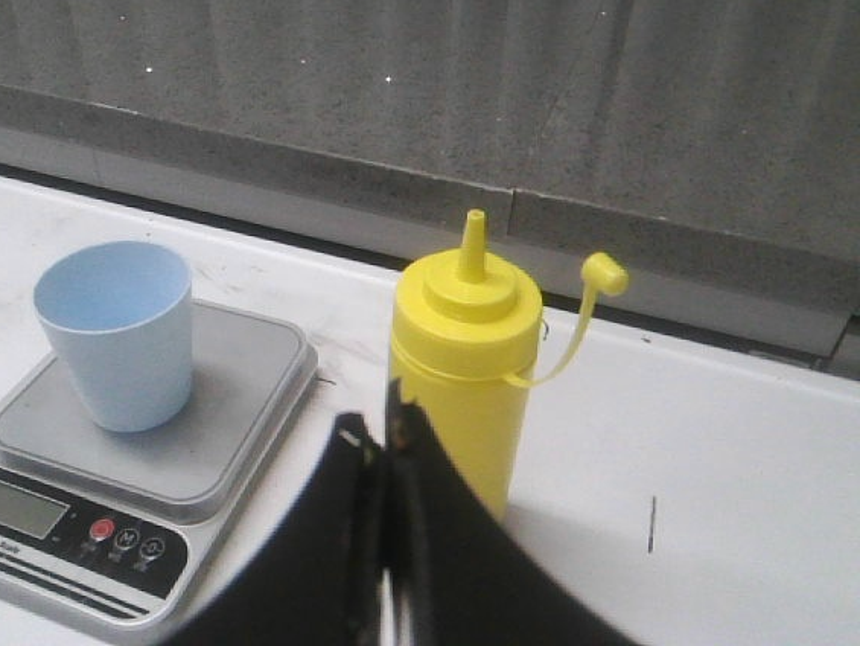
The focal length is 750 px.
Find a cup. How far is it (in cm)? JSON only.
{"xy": [117, 334], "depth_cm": 34.3}
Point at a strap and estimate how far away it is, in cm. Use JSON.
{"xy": [589, 296], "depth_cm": 24.1}
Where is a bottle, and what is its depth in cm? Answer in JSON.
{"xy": [466, 372], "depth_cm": 29.8}
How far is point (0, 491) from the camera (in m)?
0.390
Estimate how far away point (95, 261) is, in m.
0.395
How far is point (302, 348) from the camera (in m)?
0.458
